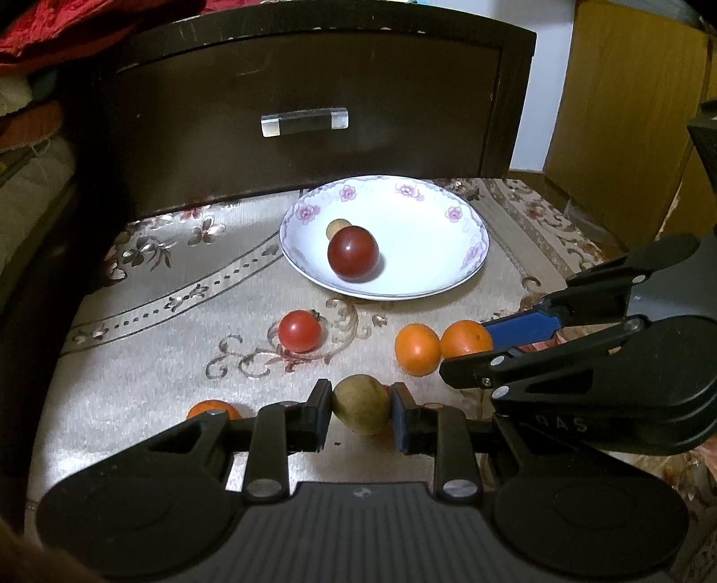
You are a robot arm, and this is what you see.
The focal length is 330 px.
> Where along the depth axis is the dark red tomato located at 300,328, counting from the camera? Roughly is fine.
Roughly 22 cm.
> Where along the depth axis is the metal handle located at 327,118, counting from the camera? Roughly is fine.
Roughly 29 cm.
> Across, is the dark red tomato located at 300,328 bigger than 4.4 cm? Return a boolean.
False
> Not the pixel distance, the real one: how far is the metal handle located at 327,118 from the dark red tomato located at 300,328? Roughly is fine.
Roughly 22 cm.
